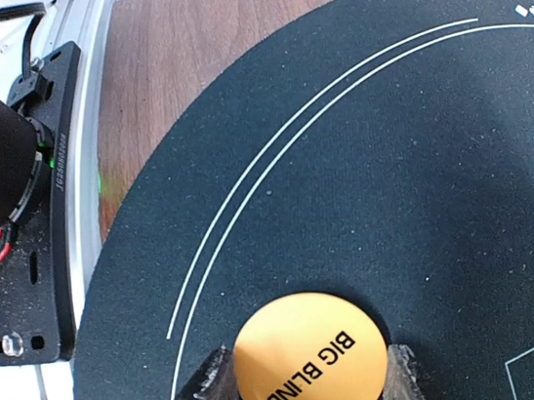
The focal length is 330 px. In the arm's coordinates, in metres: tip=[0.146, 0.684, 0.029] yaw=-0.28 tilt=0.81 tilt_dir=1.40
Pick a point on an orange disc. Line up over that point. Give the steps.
Orange disc: pixel (309, 360)
Where the gripper would land: (311, 364)
Error right in the picture ≈ -0.001 m
Error up in the picture ≈ 0.002 m
Picture right, in the arm's axes = (cos(yaw), sin(yaw)) = (cos(-0.28), sin(-0.28)) = (0.961, -0.276)
Picture up, in the arm's axes = (-sin(yaw), cos(yaw)) = (0.276, 0.961)
Move = error right × picture right + error up × picture up = -0.001 × (0.961, -0.276) + 0.002 × (0.276, 0.961) = (0.000, 0.002) m
Target = tip + move = (0.146, 0.684) + (0.000, 0.002) = (0.146, 0.686) m
Length of the move = √(0.000² + 0.002²) = 0.002 m
Lined up already (within 0.02 m)? 0.002 < 0.02, so yes
